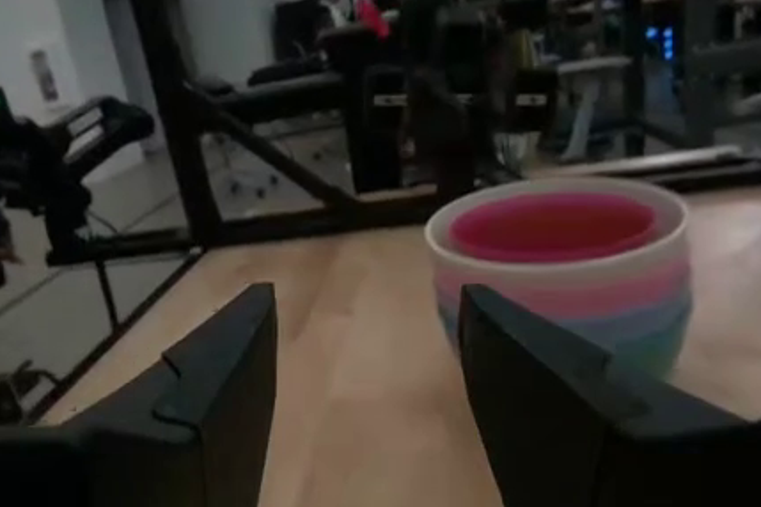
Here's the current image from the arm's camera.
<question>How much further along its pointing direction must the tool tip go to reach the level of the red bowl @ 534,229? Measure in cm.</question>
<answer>27.9</answer>
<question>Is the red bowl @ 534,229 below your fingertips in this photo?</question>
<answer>no</answer>
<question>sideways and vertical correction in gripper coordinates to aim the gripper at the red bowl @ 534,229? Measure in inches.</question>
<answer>right: 5.9 / down: 4.0</answer>
